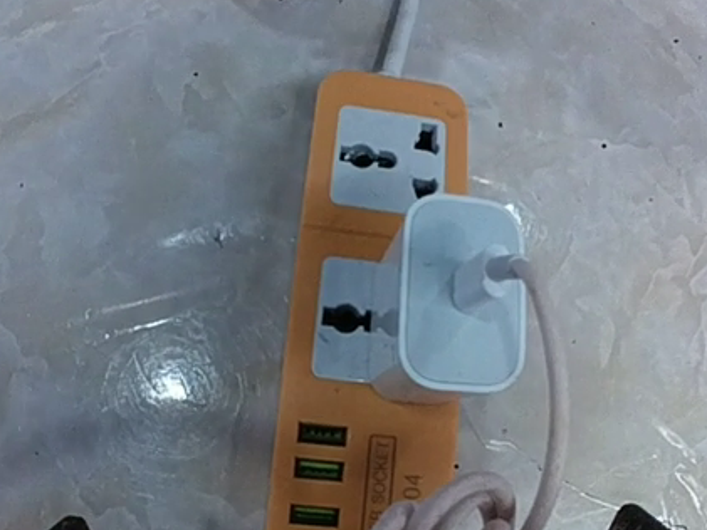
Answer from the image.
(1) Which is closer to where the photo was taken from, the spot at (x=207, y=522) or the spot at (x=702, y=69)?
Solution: Looking at the spot at (x=207, y=522) and the spot at (x=702, y=69), what sits nearer the lens is the spot at (x=207, y=522).
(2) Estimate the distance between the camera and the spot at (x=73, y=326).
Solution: The distance from the camera to the spot at (x=73, y=326) is 0.179 m.
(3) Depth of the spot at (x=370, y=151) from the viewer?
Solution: The image puts the spot at (x=370, y=151) at a depth of 0.178 m.
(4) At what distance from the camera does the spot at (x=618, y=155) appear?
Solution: The spot at (x=618, y=155) sits 0.227 m from the camera.
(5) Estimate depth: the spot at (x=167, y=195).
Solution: From the lens, the spot at (x=167, y=195) is about 0.197 m away.
